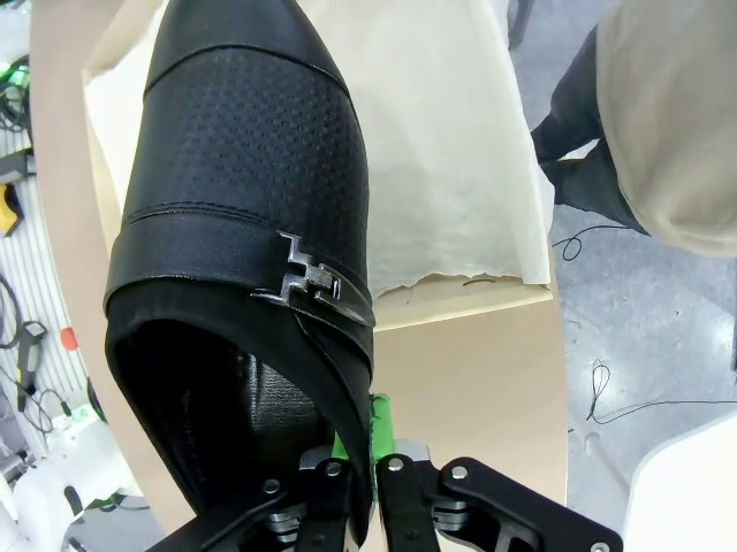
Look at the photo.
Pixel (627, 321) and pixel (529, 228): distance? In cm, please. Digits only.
125.4
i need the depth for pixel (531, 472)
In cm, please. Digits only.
43.1
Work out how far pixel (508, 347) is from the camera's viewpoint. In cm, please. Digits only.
40.5
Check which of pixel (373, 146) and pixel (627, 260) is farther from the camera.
pixel (627, 260)
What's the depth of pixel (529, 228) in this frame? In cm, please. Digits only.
26.5
